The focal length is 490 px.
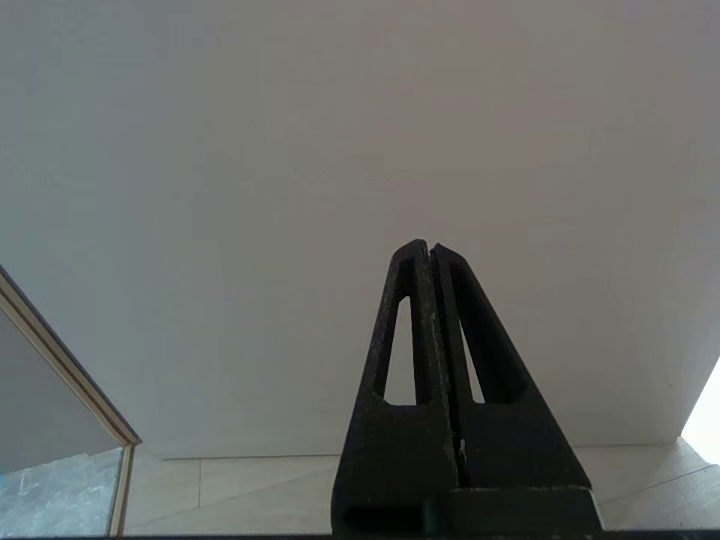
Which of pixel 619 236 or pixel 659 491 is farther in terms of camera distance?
pixel 659 491

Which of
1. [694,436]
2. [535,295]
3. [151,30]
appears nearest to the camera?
[151,30]

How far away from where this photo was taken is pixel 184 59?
437 millimetres

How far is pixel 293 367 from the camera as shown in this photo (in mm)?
721

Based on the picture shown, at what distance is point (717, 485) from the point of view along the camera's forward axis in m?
0.78

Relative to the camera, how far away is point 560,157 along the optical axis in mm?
486

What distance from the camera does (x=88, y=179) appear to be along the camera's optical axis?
520mm

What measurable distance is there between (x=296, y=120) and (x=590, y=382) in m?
0.57

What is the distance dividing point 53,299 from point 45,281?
0.102 feet

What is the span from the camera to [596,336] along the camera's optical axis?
25.82 inches

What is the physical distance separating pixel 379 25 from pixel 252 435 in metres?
0.68

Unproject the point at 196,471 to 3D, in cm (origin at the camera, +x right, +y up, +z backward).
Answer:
(-29.5, -36.6, -89.6)

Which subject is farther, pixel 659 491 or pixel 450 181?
pixel 659 491

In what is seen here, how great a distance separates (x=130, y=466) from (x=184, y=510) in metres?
0.15

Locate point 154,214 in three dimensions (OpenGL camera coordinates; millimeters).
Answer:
(-223, 60, -548)

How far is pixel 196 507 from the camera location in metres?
0.85

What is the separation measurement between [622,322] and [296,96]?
50.4 centimetres

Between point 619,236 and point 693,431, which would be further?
point 693,431

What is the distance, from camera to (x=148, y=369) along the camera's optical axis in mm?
730

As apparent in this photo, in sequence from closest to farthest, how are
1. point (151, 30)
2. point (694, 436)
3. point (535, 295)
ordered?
point (151, 30), point (535, 295), point (694, 436)

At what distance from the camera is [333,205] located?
53.1cm

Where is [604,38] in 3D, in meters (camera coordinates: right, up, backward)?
(0.210, 0.199, -0.412)

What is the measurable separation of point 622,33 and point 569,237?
0.717 feet
